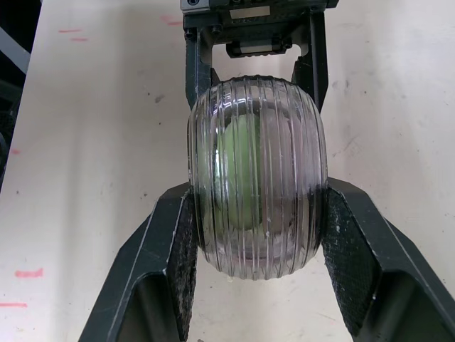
Question: Determine whether the green soap at pixel (236, 138) is wider than 0.029 m. Reply YES or NO.
Answer: NO

Question: Along its longest axis, how long is the green soap at pixel (236, 138)? Roughly is fine.
Answer: about 0.03 m

Question: What's the distance from my viewpoint to the green soap at pixel (236, 138)? Roughly is fine.
Answer: about 0.08 m

